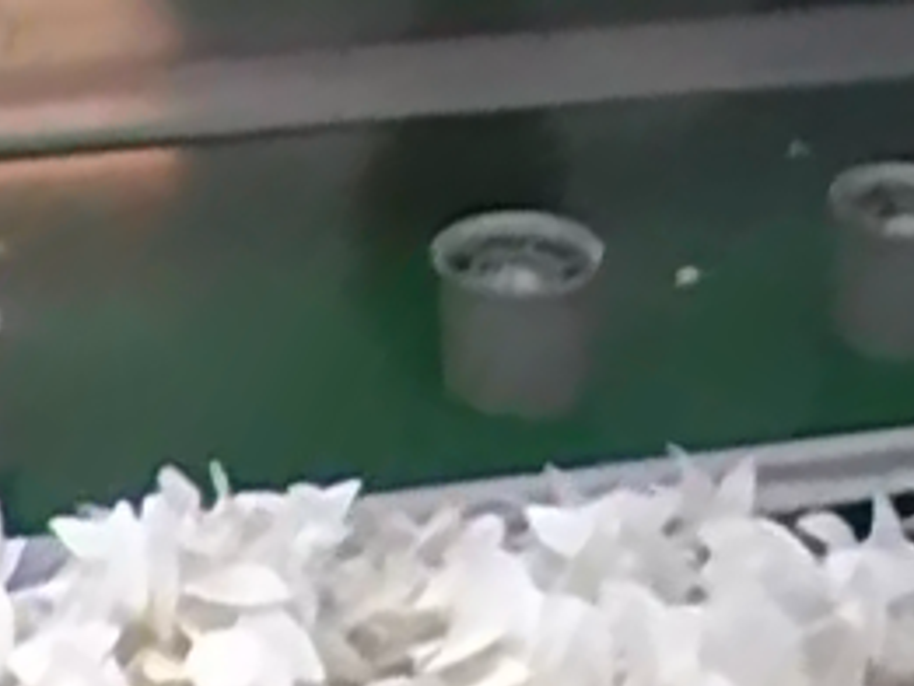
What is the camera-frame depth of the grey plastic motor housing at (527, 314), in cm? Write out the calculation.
Edges: (519, 210), (520, 418)
Real span across the view ≈ 7.2 cm
Span in the image = √((520 - 519)² + (418 - 210)²) = 208 px
Focal length ≈ 2020 px
Depth = focal length × real span / span in the image = 2020 × 7.2 / 208 = 69.9 cm
